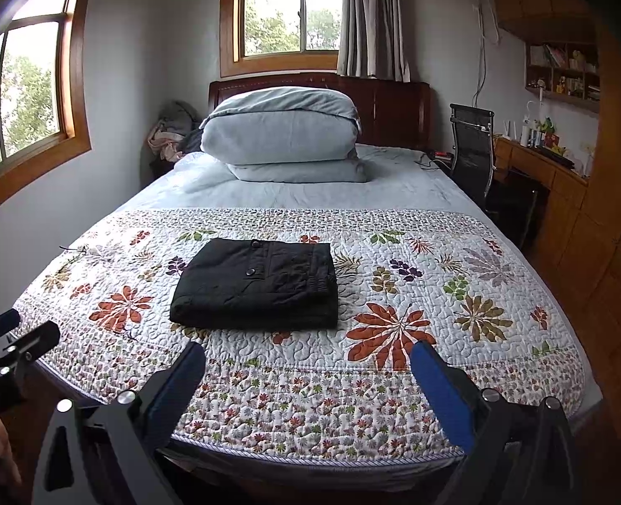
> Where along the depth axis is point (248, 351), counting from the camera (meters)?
around 0.42 metres
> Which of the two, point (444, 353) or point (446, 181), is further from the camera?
point (446, 181)
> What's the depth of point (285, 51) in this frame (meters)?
around 1.71 metres
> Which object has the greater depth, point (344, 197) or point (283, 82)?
point (283, 82)
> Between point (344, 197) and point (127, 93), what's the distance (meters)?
around 1.95 metres
